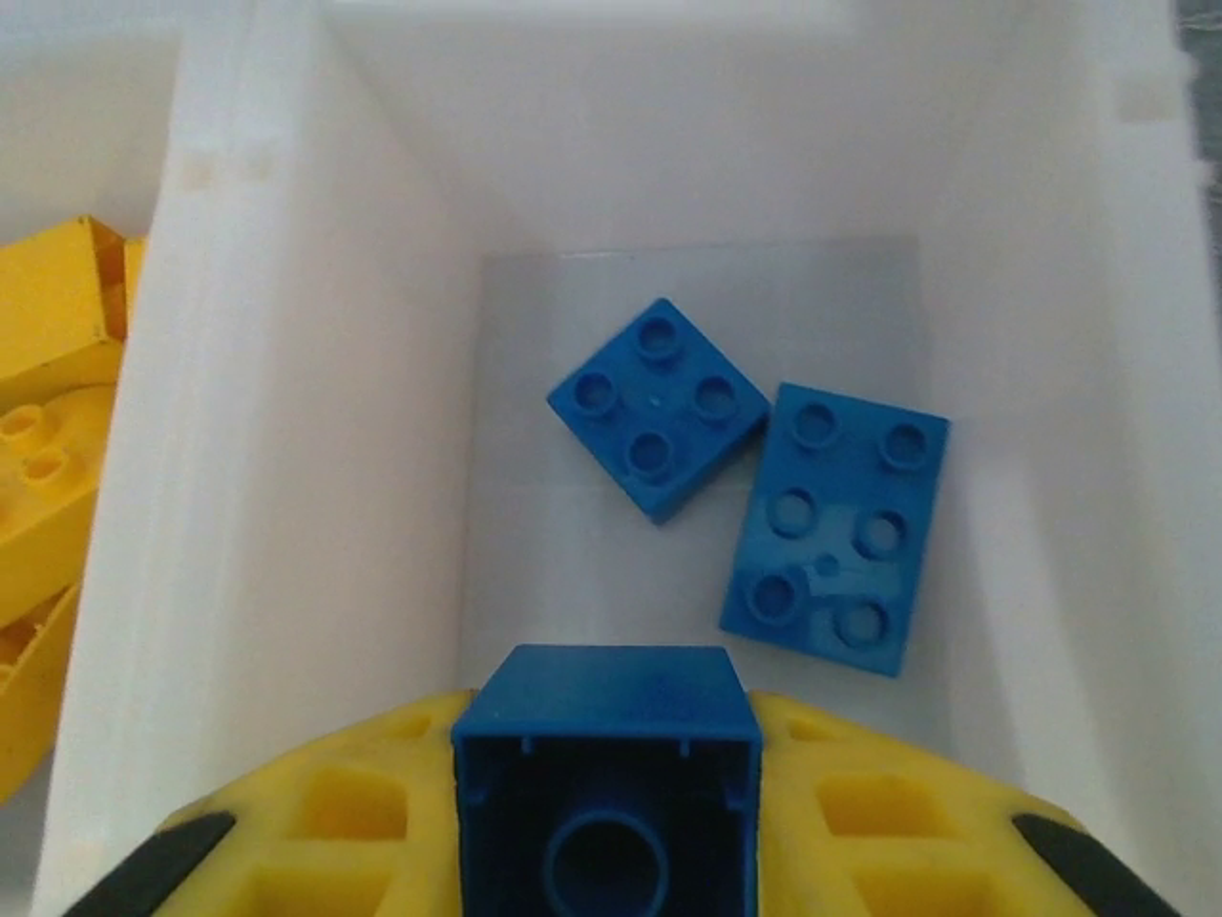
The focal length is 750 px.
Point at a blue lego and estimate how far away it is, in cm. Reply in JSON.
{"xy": [606, 746], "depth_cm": 7.3}
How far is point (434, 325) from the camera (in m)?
0.150
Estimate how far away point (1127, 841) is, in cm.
8.0
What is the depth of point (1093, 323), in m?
0.085
